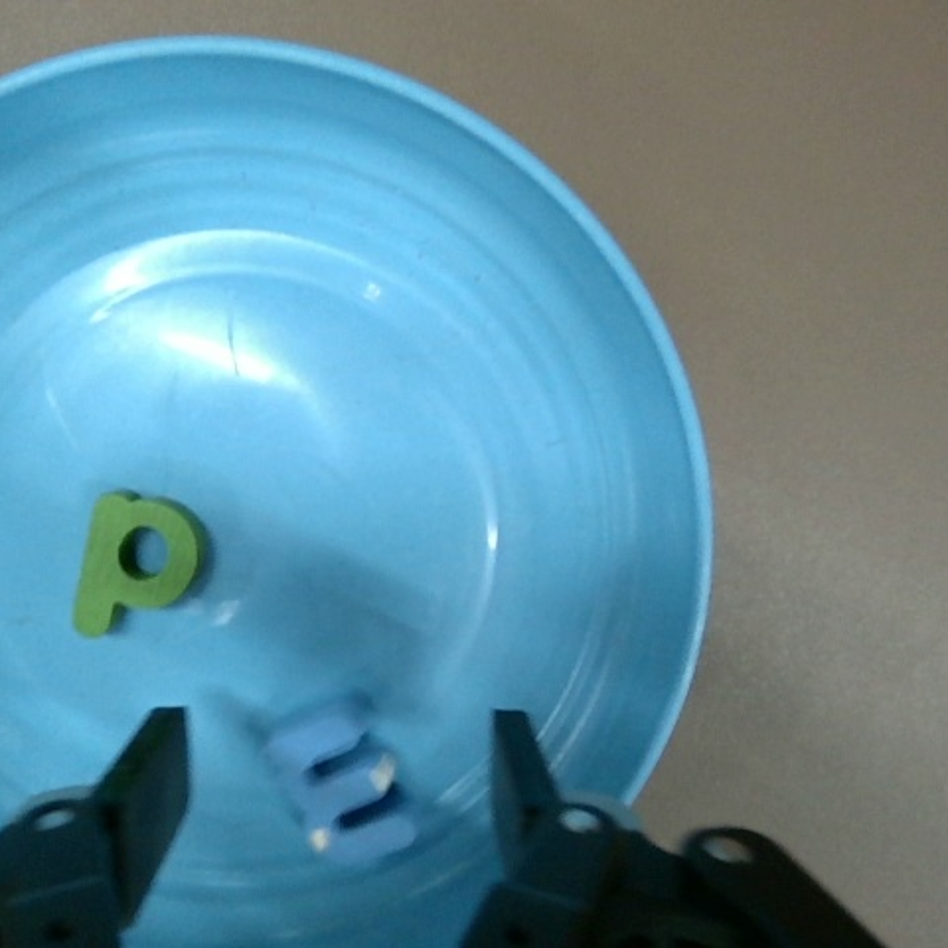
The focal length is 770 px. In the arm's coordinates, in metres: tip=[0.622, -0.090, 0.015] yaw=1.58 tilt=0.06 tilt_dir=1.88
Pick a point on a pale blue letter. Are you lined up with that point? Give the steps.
Pale blue letter: pixel (338, 781)
Spot straight below the gripper: (337, 758)
Offset right in the image ≈ 0.000 m
Offset up in the image ≈ -0.004 m
Image right, in the arm's axes = (cos(yaw), sin(yaw)) = (cos(1.58), sin(1.58)) = (-0.009, 1.000)
Image up, in the arm's axes = (-sin(yaw), cos(yaw)) = (-1.000, -0.009)
Move = offset right × image right + offset up × image up = 0.000 × (-0.009, 1.000) + (-0.004) × (-1.000, -0.009) = (0.004, 0.000) m
Goal = tip + move = (0.622, -0.090) + (0.004, 0.000) = (0.626, -0.090) m
Distance to move = √(0.004² + 0.000²) = 0.004 m
Lined up (within 0.02 m)? 0.004 < 0.02, so yes
